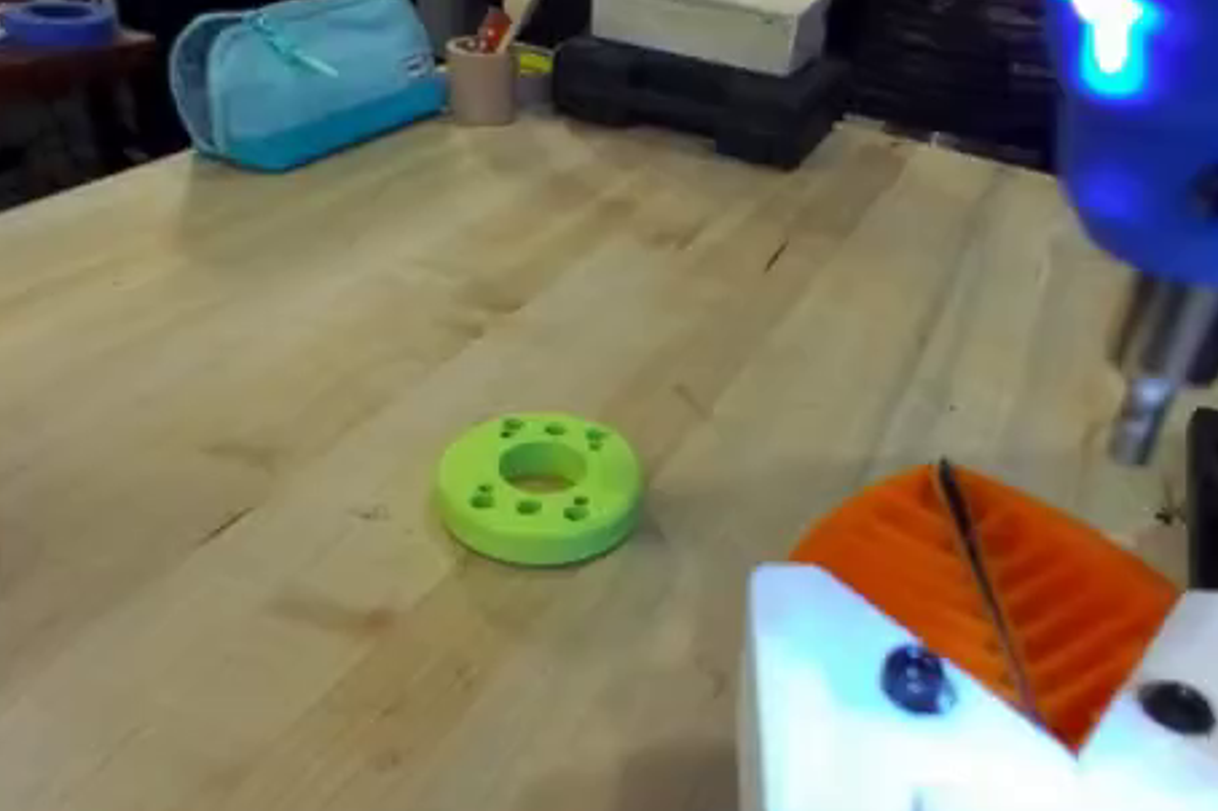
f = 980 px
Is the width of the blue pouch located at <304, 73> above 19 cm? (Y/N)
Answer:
N.
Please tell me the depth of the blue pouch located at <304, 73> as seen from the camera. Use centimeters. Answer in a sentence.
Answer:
Along the camera's viewing axis, the blue pouch located at <304, 73> is 70.4 cm out.
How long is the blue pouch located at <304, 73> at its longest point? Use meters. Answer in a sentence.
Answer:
At its longest, the blue pouch located at <304, 73> measures roughly 0.203 m.
